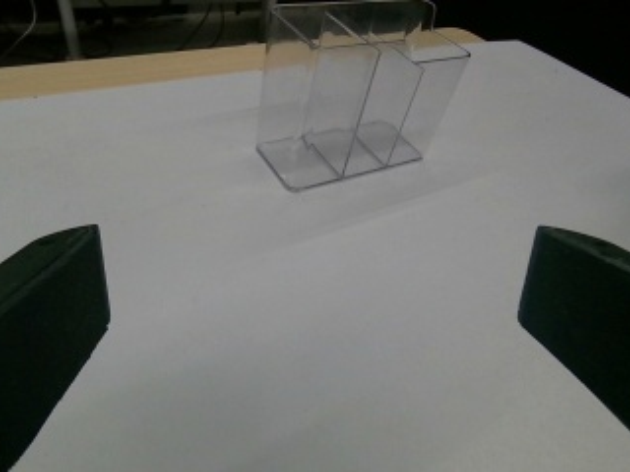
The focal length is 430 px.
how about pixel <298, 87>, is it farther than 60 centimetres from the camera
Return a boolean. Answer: false
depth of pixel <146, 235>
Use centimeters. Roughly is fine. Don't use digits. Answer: twenty-five centimetres
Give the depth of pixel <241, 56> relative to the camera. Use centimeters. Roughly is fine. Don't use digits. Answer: forty-seven centimetres
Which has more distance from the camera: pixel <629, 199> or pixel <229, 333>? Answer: pixel <629, 199>
